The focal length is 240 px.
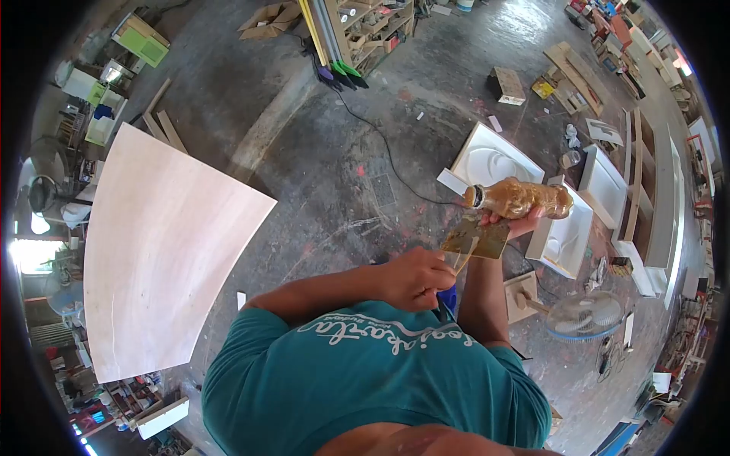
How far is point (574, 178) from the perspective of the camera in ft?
4.209

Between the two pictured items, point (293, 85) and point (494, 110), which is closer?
point (293, 85)

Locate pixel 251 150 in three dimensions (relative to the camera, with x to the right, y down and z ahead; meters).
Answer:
(-0.838, -0.574, 1.396)

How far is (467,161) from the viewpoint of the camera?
4.652 feet

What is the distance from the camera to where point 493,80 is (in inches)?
57.09

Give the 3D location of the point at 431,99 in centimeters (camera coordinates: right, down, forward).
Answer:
(44.3, -98.7, 149.0)

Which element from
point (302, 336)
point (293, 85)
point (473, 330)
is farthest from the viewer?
point (293, 85)

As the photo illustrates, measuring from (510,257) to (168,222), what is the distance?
2107 millimetres

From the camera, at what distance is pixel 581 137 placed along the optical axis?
132.0cm

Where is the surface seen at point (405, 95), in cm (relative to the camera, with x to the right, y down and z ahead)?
(24.6, -100.9, 148.8)

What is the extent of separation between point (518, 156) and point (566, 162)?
48.1 cm

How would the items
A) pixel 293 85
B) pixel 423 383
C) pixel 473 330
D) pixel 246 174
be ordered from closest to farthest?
pixel 423 383, pixel 473 330, pixel 293 85, pixel 246 174

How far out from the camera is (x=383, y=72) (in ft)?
4.836

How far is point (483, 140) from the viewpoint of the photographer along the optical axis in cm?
148.2

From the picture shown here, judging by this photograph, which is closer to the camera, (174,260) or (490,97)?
(174,260)

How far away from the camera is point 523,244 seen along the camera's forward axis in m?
1.393

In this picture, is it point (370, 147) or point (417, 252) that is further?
point (370, 147)

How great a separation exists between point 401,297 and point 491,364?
15.8 cm

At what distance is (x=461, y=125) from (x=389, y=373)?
170.1 centimetres

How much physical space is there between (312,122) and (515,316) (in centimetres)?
198.5

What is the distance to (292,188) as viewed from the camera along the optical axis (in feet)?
5.016

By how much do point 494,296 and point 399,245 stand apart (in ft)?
3.684

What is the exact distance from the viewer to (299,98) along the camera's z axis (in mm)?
1445
